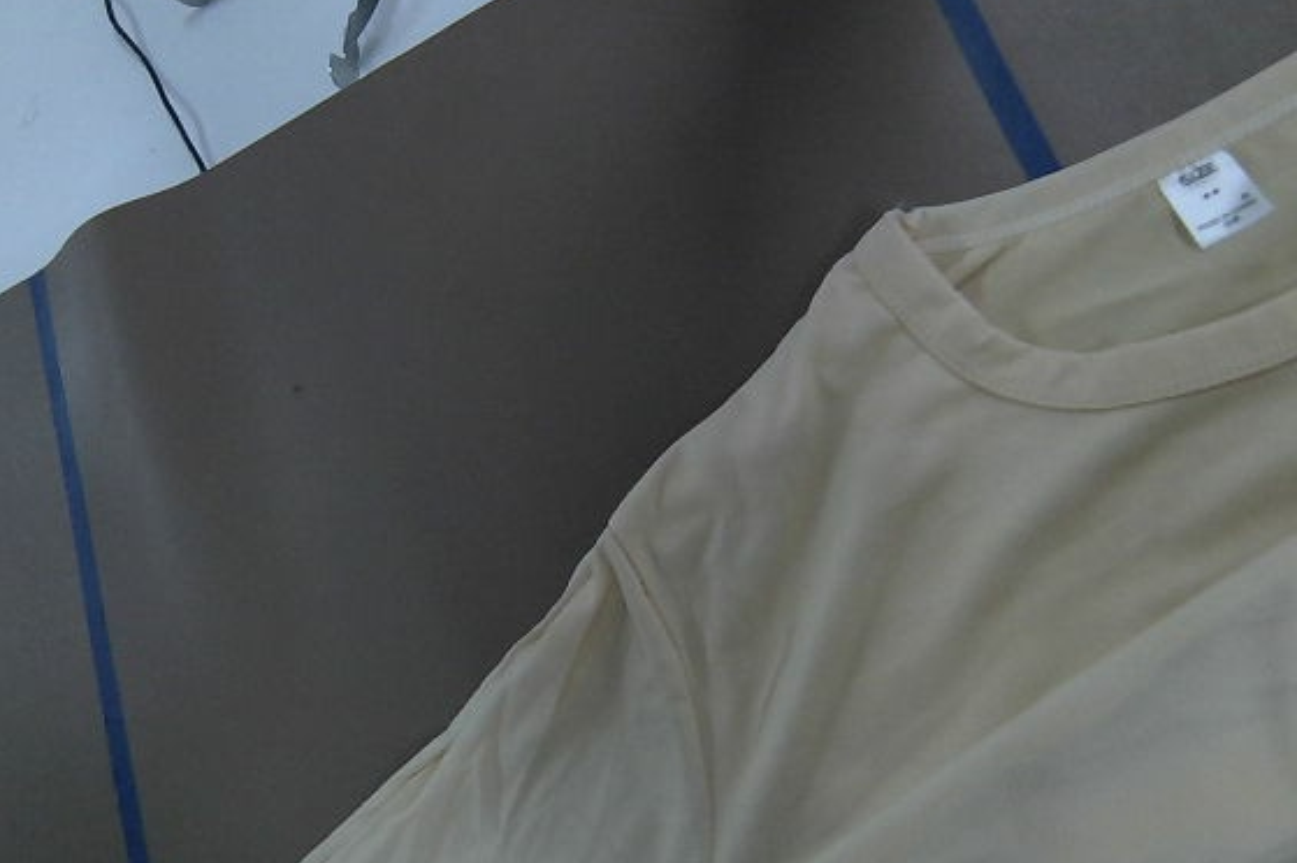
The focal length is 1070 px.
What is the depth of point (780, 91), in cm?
37.2
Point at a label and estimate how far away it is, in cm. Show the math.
Pixel: (1216, 200)
Edge pixels: (1192, 163), (1237, 231)
Apparent size = sqrt((1237 - 1192)^2 + (231 - 163)^2) = 82 px
Physical size: about 2.4 cm
Depth = focal length * physical size / apparent size = 1070 * 2.4 / 82 = 31.3 cm
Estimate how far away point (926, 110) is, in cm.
35.1
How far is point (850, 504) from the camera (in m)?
0.34
